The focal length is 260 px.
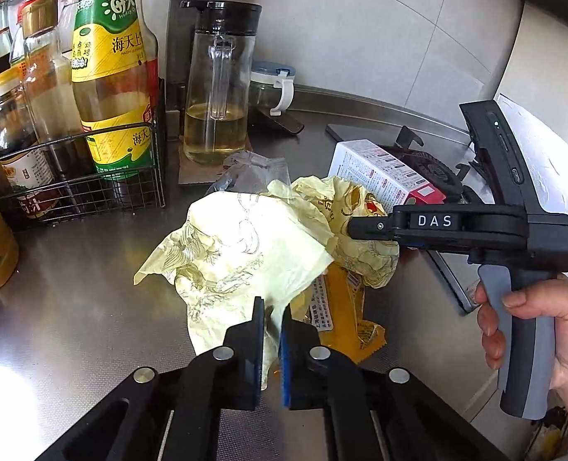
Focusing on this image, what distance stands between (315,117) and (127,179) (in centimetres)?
40.2

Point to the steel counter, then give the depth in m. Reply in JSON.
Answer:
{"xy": [65, 304], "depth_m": 0.144}

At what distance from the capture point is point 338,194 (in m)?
0.218

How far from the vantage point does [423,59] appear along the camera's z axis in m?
0.485

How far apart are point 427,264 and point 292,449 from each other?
0.240 meters

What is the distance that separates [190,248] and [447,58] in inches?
31.85

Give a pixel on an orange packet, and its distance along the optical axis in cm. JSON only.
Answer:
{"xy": [345, 317], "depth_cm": 15.4}

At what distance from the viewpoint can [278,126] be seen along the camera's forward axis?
38.4cm

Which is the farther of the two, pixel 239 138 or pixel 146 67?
pixel 239 138

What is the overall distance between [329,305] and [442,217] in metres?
0.087

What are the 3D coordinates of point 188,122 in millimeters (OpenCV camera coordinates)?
(-109, -126, 262)

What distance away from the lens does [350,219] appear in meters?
0.199

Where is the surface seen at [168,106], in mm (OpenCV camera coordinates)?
(-160, -177, 301)

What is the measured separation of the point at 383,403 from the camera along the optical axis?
60mm

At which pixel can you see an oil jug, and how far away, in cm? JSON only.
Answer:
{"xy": [218, 97], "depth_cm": 23.4}

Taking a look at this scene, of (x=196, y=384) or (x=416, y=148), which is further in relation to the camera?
(x=416, y=148)

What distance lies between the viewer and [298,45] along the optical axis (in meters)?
0.403

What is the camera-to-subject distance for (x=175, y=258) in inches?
6.52

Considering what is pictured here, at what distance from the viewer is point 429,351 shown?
18.9 cm

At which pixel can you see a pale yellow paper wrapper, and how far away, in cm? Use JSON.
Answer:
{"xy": [239, 254], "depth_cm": 14.3}

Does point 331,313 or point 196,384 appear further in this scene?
point 331,313
